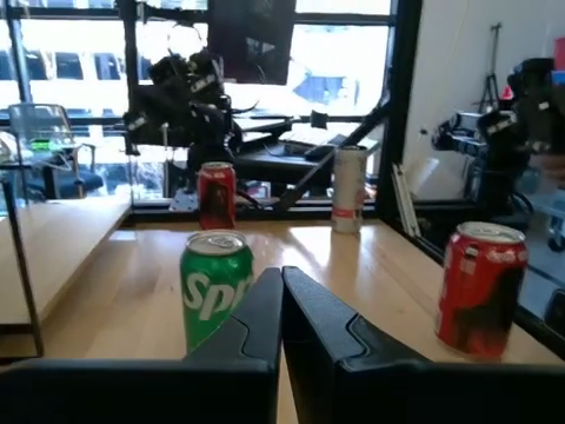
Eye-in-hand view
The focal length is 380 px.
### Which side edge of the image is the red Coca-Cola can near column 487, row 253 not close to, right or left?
left

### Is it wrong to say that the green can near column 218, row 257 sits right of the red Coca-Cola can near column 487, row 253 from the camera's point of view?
yes

